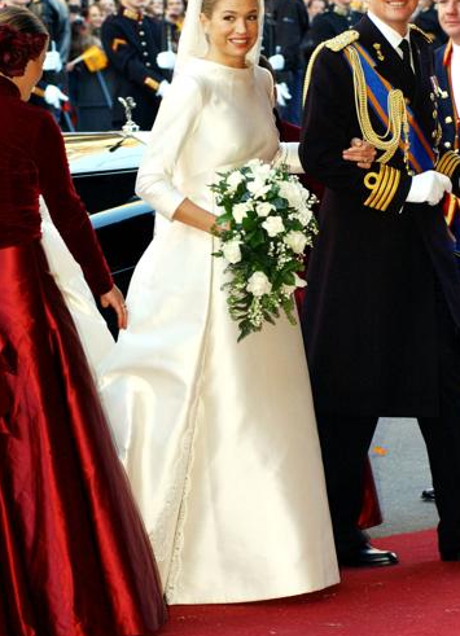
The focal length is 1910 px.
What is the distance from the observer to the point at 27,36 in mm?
5079

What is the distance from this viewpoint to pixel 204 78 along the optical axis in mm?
5492

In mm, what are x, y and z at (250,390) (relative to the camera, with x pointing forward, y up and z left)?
(5382, -204, -58)

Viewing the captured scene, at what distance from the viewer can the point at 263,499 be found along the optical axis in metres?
5.33

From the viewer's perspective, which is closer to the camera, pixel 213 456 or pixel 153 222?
pixel 213 456

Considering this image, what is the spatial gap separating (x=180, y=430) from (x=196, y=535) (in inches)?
11.7

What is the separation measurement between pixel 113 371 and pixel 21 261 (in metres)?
0.65

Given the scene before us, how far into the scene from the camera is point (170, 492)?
5.39m

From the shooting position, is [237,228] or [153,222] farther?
[153,222]

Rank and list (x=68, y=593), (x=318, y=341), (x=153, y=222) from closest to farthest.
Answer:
(x=68, y=593) → (x=318, y=341) → (x=153, y=222)

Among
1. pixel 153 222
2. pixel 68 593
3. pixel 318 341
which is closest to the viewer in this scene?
pixel 68 593

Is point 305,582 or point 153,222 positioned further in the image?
point 153,222

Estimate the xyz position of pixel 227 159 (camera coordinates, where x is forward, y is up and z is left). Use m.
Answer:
(5.49, 0.46, 0.01)

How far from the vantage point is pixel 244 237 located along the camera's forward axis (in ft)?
17.1

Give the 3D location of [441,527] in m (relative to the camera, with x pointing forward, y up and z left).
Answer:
(5.73, -0.63, -0.63)

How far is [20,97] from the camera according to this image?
511cm

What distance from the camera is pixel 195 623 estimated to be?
5143 mm

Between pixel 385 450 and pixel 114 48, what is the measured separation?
29.9 ft

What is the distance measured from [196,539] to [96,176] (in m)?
2.35

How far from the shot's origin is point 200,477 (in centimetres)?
540

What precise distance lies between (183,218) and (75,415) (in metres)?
0.74

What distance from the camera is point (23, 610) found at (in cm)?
482

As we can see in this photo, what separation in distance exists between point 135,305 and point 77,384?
25.4 inches
